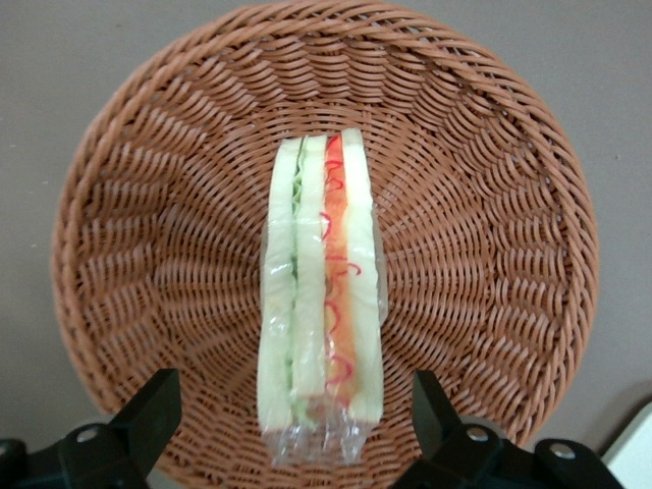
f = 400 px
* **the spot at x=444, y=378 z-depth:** 26 cm
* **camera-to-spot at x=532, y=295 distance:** 23 cm
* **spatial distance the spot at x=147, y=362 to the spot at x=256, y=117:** 17 cm
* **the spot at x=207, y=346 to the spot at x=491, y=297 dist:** 19 cm
